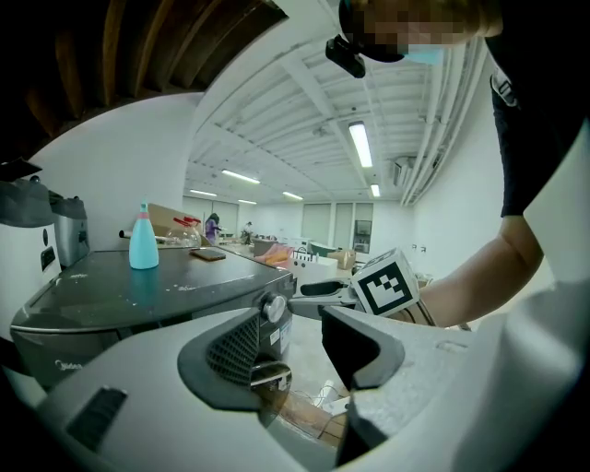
How far is the dial near (274,307) from me, looking through this camera?
0.30 meters.
How far does the camera sit from point (239,277)?
0.32 meters.
In three-dimensional space, how far apart are the dial near (274,307) and point (283,259)?
2.73 meters.
